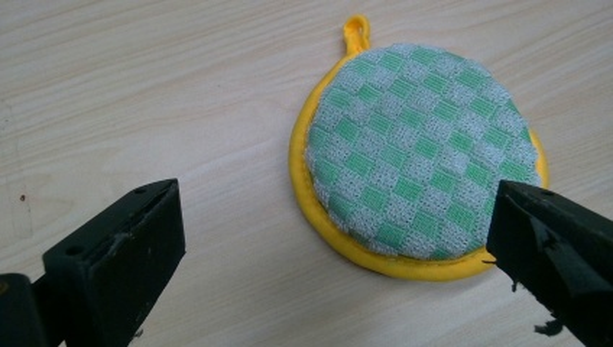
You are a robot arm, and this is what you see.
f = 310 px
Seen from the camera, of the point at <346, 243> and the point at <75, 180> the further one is the point at <75, 180>.
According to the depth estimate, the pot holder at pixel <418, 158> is 14.0 cm from the camera.
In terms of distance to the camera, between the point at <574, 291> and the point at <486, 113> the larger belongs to the point at <486, 113>.
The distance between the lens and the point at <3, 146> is 18.0 cm.
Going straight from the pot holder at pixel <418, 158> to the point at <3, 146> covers 22.9 cm.
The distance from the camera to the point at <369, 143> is 14.1 cm.
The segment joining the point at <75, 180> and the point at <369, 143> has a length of 16.1 cm.
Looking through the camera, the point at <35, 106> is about 18.7 cm away.
